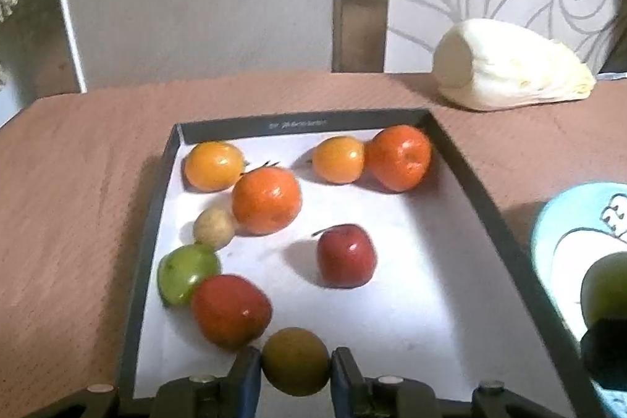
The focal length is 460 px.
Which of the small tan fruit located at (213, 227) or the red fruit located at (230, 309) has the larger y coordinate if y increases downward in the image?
The red fruit.

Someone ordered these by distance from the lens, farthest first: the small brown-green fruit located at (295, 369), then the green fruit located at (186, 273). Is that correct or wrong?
Wrong.

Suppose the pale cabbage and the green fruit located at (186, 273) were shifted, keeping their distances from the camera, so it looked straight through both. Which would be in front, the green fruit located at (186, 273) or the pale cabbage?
The green fruit.

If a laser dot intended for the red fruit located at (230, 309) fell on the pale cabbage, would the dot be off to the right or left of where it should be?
Right.

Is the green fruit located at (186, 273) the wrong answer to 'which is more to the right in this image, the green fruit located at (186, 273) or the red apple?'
Yes.

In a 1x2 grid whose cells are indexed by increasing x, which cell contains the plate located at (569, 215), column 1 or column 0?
Column 1.

